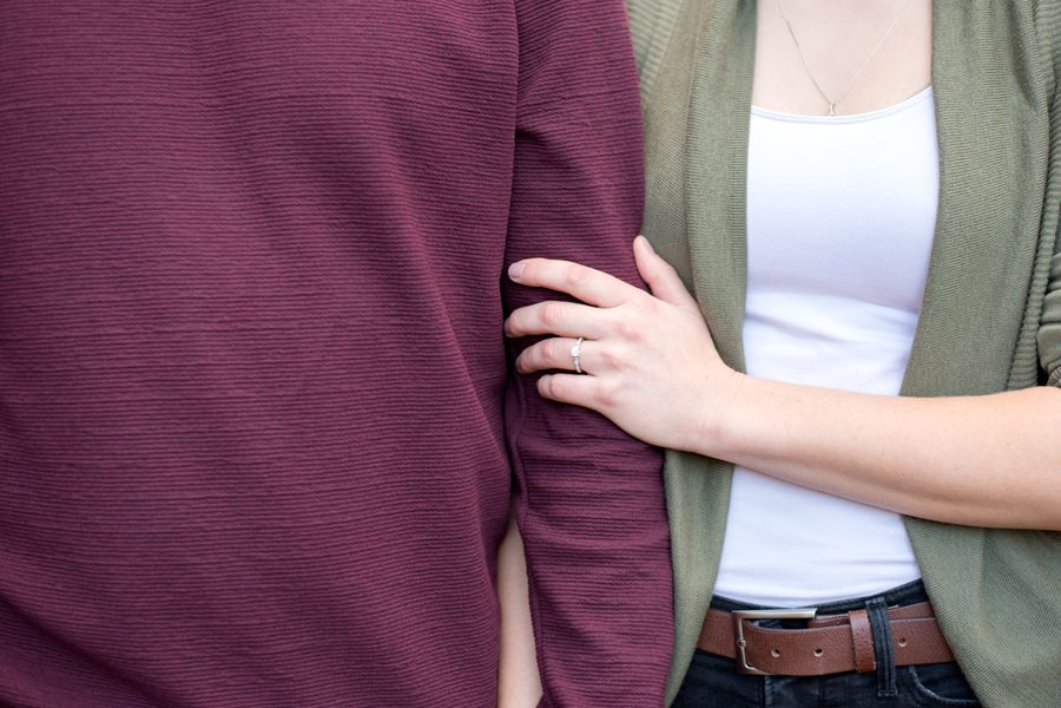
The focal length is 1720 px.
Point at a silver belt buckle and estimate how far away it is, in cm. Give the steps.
Location: (762, 616)
Endpoints: (737, 653), (817, 608)
Apparent size = √((817 - 737)² + (653 - 608)²) = 92 px
True size ≈ 5.8 cm
Depth = focal length · true size / apparent size = 1720 · 5.8 / 92 = 108.4 cm
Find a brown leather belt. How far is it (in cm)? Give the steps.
Location: (822, 642)
Endpoints: (697, 644), (944, 640)
Apparent size = √((944 - 697)² + (644 - 640)²) = 247 px
True size ≈ 15.4 cm
Depth = focal length · true size / apparent size = 1720 · 15.4 / 247 = 107.2 cm
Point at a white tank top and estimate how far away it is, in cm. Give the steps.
Location: (829, 329)
Endpoints: (797, 605), (854, 117)
Apparent size = √((854 - 797)² + (605 - 117)²) = 491 px
True size ≈ 30.9 cm
Depth = focal length · true size / apparent size = 1720 · 30.9 / 491 = 108.2 cm
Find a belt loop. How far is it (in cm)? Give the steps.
Location: (882, 647)
Endpoints: (876, 597), (889, 697)
Apparent size = √((889 - 876)² + (697 - 597)²) = 101 px
True size ≈ 6.3 cm
Depth = focal length · true size / apparent size = 1720 · 6.3 / 101 = 107.3 cm
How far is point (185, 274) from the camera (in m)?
0.967
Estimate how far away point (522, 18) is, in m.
1.051
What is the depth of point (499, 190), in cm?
104.6
